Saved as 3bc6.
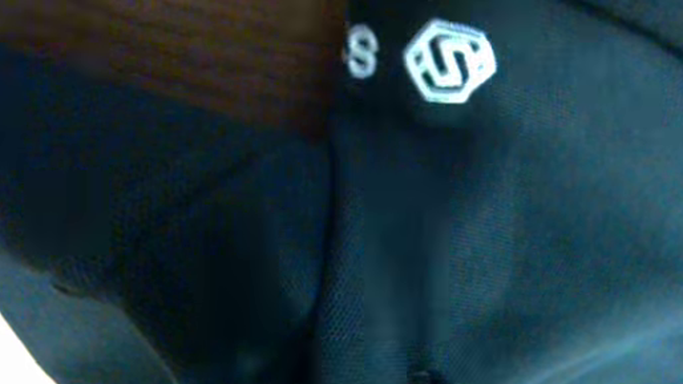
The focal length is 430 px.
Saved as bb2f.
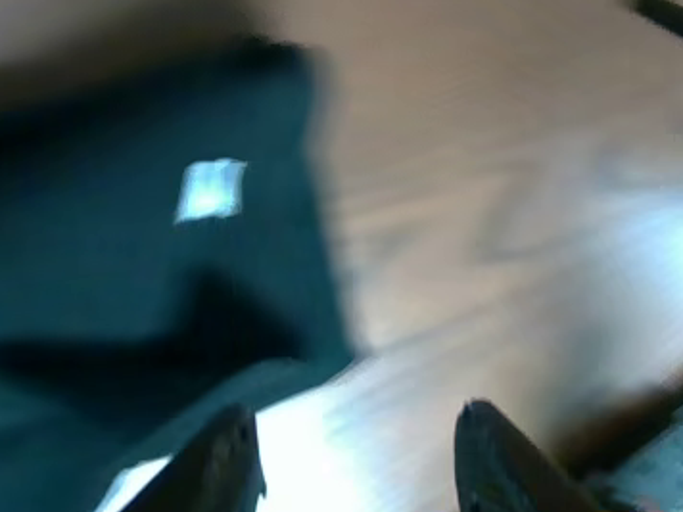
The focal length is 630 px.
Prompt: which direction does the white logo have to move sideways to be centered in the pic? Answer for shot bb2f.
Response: right

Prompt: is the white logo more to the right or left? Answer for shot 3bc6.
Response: right

